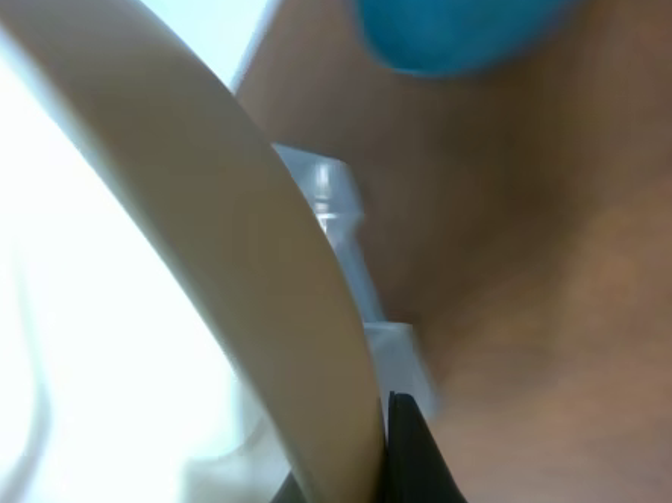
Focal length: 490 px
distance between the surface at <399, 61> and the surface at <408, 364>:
0.227 meters
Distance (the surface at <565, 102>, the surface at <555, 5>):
0.060 meters
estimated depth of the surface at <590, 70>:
0.265 meters
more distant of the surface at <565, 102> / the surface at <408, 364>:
the surface at <408, 364>
